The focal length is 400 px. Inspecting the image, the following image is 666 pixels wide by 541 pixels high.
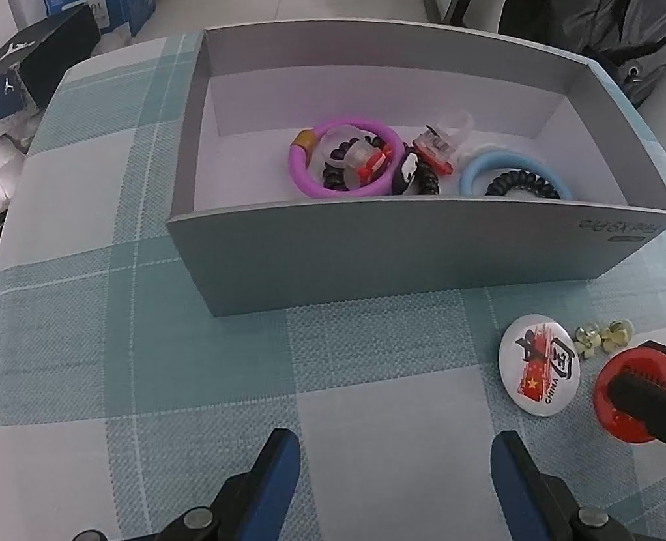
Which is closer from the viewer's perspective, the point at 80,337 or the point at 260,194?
the point at 80,337

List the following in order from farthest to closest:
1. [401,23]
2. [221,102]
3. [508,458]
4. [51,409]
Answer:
[221,102] → [401,23] → [51,409] → [508,458]

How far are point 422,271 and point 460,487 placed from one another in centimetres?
7.9

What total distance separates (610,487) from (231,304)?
0.563 ft

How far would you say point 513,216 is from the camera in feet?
0.357

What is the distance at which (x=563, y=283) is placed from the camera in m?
0.165

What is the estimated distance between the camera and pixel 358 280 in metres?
0.136

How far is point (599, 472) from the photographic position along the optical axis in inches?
4.91

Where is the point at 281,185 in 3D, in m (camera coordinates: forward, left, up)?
(0.171, 0.023, 0.037)

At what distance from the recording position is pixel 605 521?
5.5 cm

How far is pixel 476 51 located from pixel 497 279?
0.346 feet

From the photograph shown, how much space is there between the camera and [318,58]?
155mm

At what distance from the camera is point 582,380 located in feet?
0.472

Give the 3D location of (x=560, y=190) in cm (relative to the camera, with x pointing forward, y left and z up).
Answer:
(17.0, -10.8, 4.3)

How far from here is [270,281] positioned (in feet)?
0.411

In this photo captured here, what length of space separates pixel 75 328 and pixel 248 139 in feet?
0.369

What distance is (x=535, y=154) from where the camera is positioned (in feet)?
0.657

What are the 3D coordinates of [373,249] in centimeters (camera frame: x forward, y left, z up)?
(11.8, -1.2, 0.6)

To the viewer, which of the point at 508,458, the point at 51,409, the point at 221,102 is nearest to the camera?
the point at 508,458

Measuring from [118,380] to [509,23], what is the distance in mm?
638

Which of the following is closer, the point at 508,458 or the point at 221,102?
the point at 508,458

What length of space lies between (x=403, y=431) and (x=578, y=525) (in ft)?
0.255

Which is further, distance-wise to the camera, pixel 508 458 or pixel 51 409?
pixel 51 409
